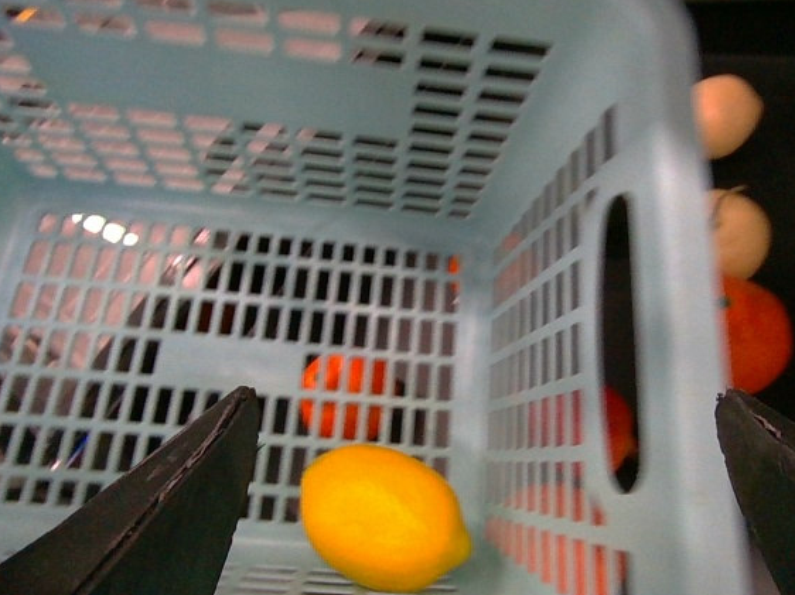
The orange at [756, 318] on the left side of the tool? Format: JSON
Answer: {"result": false}
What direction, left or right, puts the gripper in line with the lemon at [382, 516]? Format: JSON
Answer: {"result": "left"}
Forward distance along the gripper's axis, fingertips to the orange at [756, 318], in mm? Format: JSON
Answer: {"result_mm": 260}
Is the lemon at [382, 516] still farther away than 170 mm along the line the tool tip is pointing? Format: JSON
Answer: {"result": false}
